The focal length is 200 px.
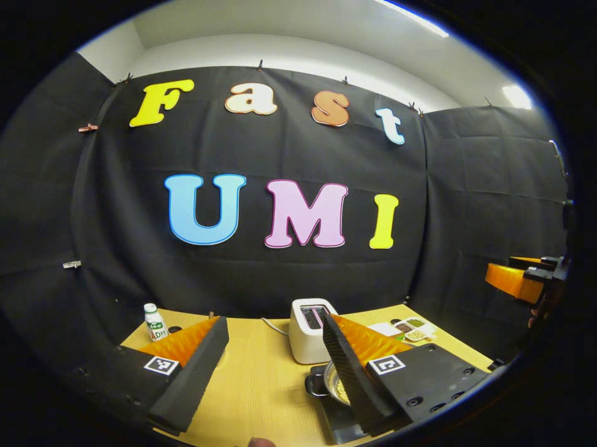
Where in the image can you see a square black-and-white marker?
(161,364)

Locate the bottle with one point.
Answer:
[155, 321]

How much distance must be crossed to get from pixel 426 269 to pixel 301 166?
90.6 cm

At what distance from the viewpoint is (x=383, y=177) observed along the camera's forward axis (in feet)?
2.885

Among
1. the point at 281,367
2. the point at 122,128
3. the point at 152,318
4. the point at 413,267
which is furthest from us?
the point at 413,267

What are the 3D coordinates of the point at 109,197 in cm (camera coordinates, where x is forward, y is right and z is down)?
(58.8, -84.2, -14.6)

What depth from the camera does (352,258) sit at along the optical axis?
34.32 inches

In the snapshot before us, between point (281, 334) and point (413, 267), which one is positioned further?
point (413, 267)

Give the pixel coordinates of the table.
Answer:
[263, 379]

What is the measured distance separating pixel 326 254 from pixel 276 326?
39.6 centimetres

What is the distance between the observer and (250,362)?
0.434 metres

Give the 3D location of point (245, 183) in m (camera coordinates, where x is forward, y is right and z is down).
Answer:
(0.744, -0.205, -0.180)

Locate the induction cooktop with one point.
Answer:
[341, 422]

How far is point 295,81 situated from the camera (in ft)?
2.470

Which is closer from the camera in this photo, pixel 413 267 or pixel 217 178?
pixel 217 178

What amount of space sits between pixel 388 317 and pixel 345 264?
0.342m

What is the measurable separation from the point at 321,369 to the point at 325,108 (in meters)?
1.120

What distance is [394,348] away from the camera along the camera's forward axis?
7.6 cm

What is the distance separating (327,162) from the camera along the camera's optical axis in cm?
81.4

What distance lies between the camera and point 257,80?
70.9 centimetres

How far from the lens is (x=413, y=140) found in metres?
0.918
